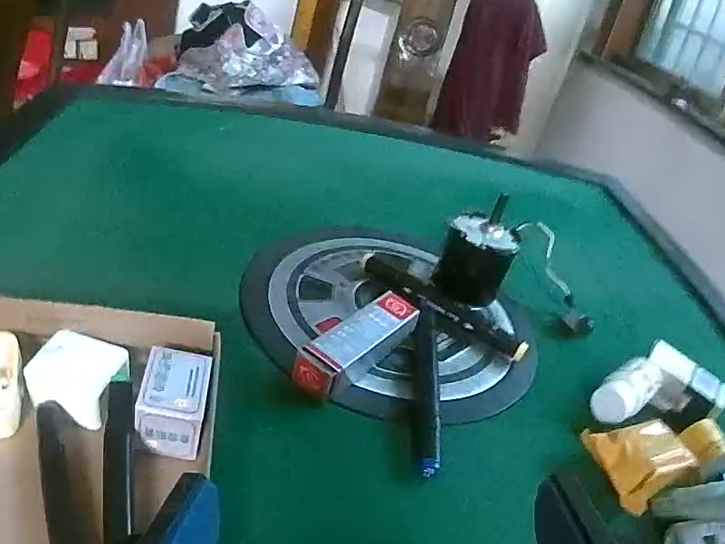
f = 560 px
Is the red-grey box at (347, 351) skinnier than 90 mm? Yes.
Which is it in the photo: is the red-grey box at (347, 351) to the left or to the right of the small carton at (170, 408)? right
